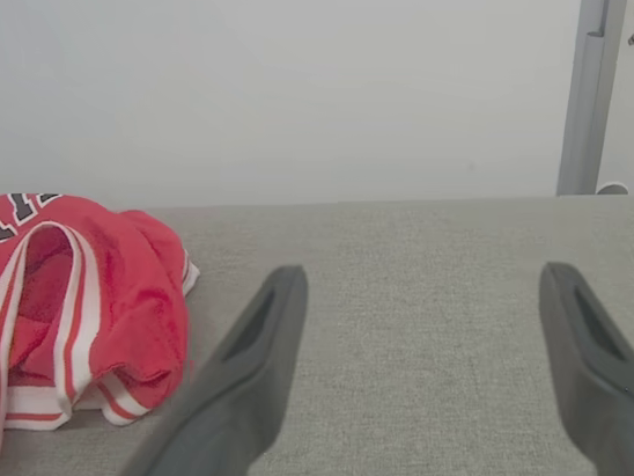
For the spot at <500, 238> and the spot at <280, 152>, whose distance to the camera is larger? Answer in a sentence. Of the two, the spot at <500, 238> and the spot at <280, 152>, the farther is the spot at <280, 152>.
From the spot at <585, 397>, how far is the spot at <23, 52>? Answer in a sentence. The estimated distance from the spot at <23, 52> to the spot at <585, 397> is 0.659 metres.
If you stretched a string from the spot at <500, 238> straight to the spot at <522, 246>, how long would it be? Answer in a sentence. Going straight from the spot at <500, 238> to the spot at <522, 246> covers 0.019 metres.
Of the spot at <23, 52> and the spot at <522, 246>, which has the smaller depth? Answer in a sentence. Between the spot at <23, 52> and the spot at <522, 246>, the one that comes first in depth is the spot at <522, 246>.
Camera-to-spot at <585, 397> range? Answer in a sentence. The camera is separated from the spot at <585, 397> by 0.078 metres.
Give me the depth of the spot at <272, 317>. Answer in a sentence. Measured from the camera, the spot at <272, 317> is 0.099 metres away.
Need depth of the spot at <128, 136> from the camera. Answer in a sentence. The depth at the spot at <128, 136> is 0.650 metres.
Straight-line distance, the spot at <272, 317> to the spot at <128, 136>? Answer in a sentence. The distance of the spot at <272, 317> from the spot at <128, 136> is about 0.597 metres.
